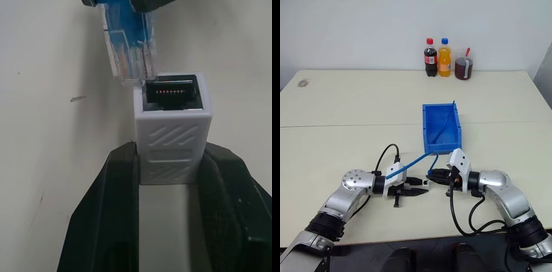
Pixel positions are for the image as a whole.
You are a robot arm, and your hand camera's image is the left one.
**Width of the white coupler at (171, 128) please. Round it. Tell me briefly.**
Close to 0.02m.

